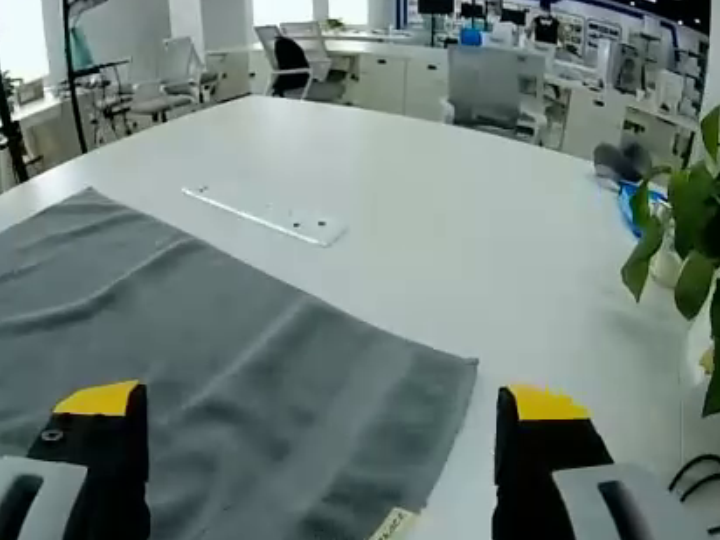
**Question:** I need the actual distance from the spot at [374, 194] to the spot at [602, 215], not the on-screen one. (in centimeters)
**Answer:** 39.7

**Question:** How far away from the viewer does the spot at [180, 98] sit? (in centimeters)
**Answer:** 268.8

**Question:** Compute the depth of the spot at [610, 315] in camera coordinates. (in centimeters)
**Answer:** 35.2

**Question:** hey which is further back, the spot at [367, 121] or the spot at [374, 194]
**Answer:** spot at [367, 121]

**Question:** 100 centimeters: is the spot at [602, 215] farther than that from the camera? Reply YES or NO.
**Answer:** NO

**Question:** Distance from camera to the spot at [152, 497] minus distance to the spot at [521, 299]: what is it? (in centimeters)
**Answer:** -18.4

